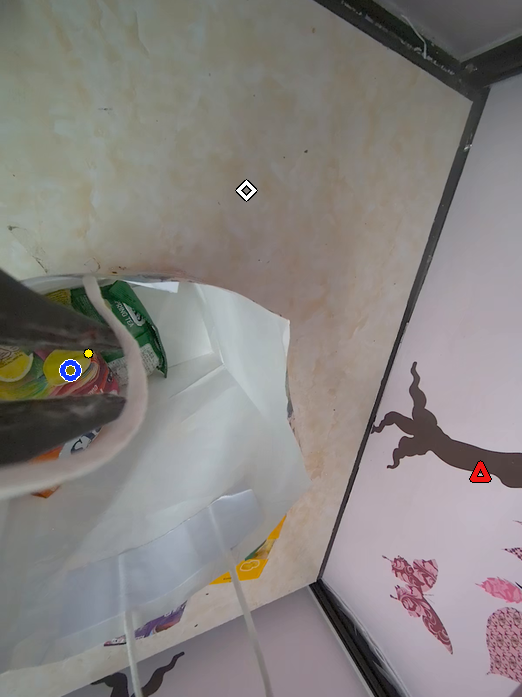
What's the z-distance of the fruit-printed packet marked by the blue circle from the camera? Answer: Roughly 25.2 cm from the viewpoint.
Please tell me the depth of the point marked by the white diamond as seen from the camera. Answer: Maybe 36.8 cm.
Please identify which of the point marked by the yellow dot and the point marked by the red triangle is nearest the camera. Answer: The point marked by the yellow dot is closer.
